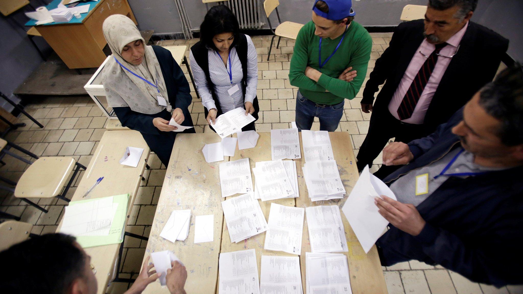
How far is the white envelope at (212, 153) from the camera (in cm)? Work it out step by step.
Edge pixels: (202, 154), (223, 150)
Physical size ≈ 18.9 cm
Apparent size = √((223 − 202)² + (154 − 150)²) = 21 px
Focal length ≈ 230 px
Distance = focal length × physical size ÷ apparent size = 230 × 18.9 ÷ 21 = 207.0 cm
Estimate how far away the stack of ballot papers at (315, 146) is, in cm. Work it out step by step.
Edge pixels: (302, 146), (331, 146)
Physical size ≈ 26.3 cm
Apparent size = 331 − 302 = 29 px
Distance = focal length × physical size ÷ apparent size = 230 × 26.3 ÷ 29 = 208.6 cm
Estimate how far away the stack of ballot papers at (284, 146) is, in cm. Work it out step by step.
Edge pixels: (287, 128), (287, 158)
Physical size ≈ 28.2 cm
Apparent size = 158 − 128 = 30 px
Distance = focal length × physical size ÷ apparent size = 230 × 28.2 ÷ 30 = 216.2 cm
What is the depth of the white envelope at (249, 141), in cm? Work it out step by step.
Edge pixels: (237, 137), (258, 137)
Physical size ≈ 20.5 cm
Apparent size = 258 − 237 = 21 px
Distance = focal length × physical size ÷ apparent size = 230 × 20.5 ÷ 21 = 224.5 cm
